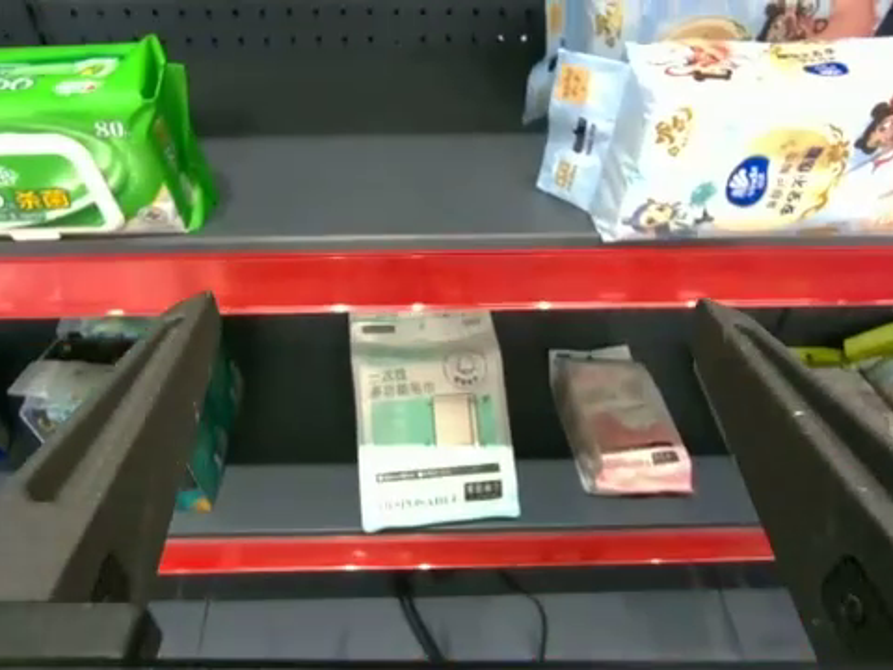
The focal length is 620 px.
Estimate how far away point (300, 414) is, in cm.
76.4
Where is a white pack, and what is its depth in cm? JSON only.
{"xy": [767, 138], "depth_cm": 34.4}
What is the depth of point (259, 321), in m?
0.837
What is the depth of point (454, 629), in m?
0.931
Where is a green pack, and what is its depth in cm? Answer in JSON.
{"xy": [4, 138], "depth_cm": 31.8}
